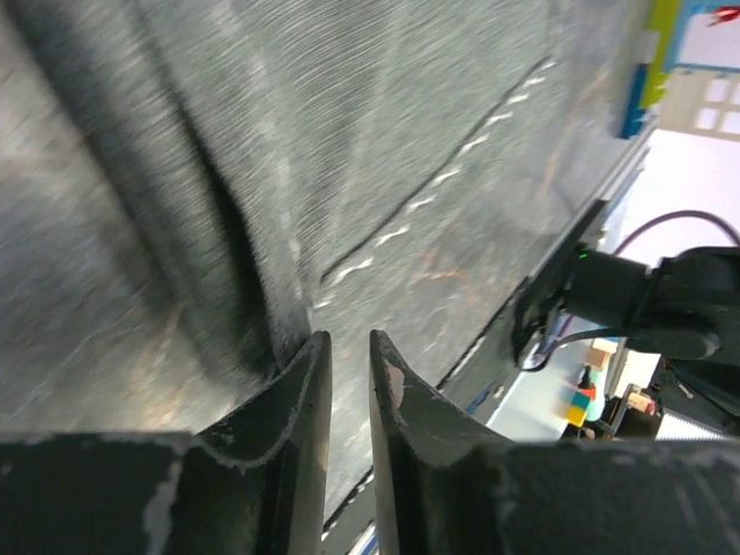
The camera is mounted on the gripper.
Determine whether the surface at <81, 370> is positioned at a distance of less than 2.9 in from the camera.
Nope

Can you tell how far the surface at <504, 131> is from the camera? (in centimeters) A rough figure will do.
25 cm

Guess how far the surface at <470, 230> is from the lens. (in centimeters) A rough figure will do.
27 cm

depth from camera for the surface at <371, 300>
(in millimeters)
204 mm

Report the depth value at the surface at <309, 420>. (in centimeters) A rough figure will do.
8 cm

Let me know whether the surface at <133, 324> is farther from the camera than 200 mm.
Nope

